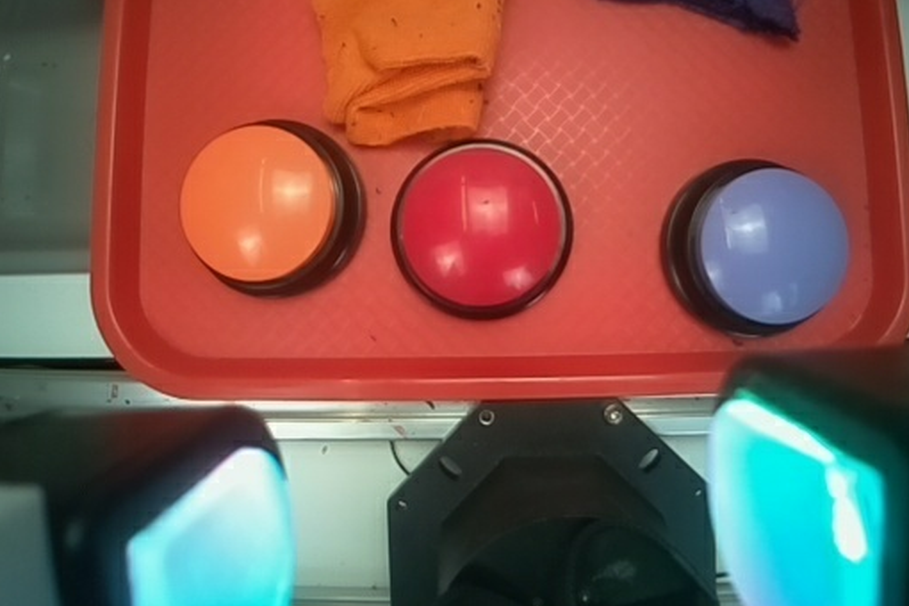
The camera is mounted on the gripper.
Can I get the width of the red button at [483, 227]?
0.085 m

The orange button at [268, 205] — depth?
0.271 m

